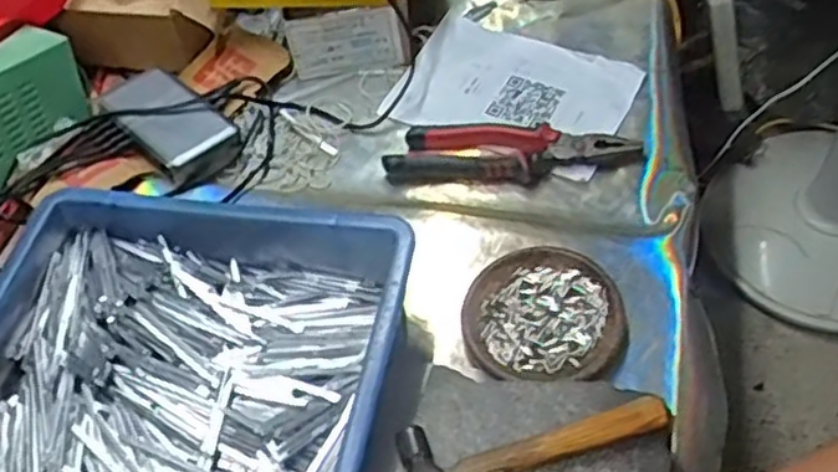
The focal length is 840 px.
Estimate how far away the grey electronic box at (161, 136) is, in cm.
77.0
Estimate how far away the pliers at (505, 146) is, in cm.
73.0
